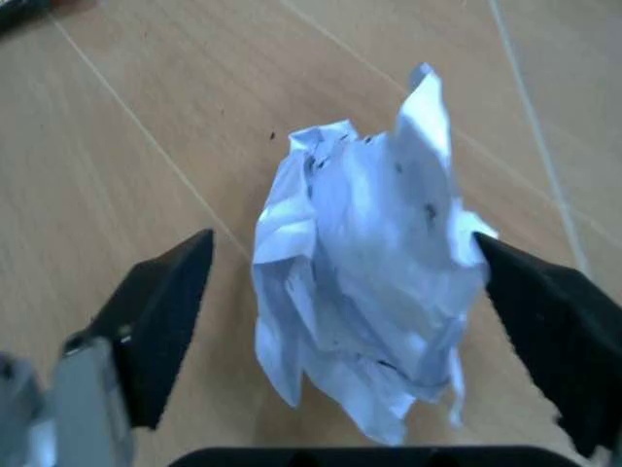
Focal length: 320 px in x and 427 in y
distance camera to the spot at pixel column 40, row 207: 222 millimetres
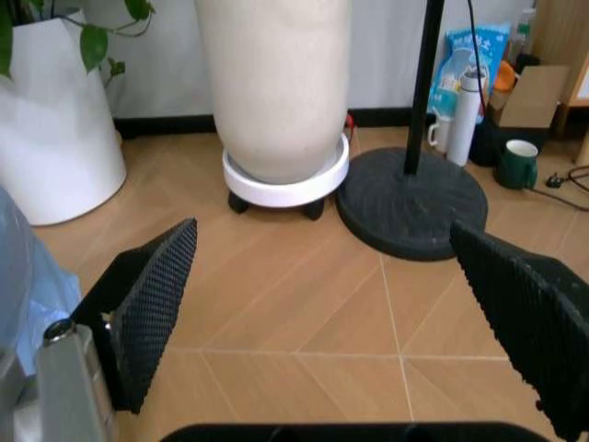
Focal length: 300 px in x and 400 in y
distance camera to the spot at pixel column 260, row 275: 747 millimetres
